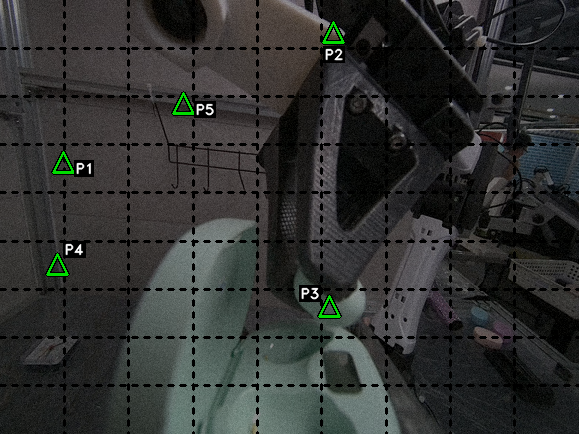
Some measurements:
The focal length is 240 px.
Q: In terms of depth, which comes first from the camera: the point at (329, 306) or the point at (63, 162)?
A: the point at (329, 306)
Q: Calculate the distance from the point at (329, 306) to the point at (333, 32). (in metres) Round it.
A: 0.11 metres
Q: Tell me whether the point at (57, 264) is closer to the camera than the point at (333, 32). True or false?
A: false
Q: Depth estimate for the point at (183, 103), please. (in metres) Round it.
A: 0.55 metres
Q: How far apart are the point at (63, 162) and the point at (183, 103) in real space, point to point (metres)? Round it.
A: 0.33 metres
